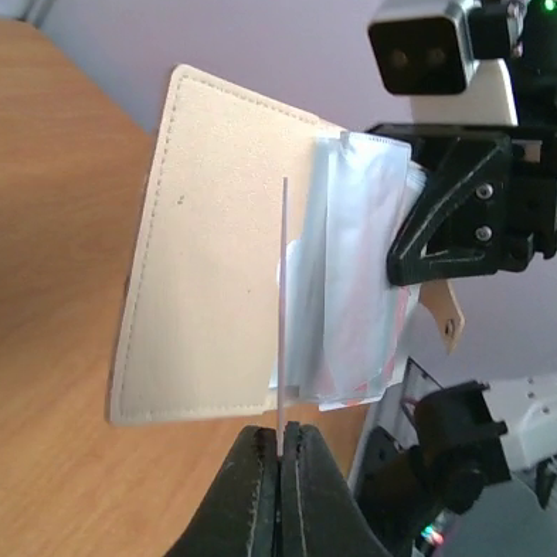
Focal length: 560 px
[request] left or right to line up w/ the cream-beige folding card holder located at (196, 350)?
(1) left (2) right
[reply] 1
[request] How far must you still advance to be level with the cream-beige folding card holder located at (196, 350)?
(1) 0.066 m (2) 0.030 m
[reply] 1
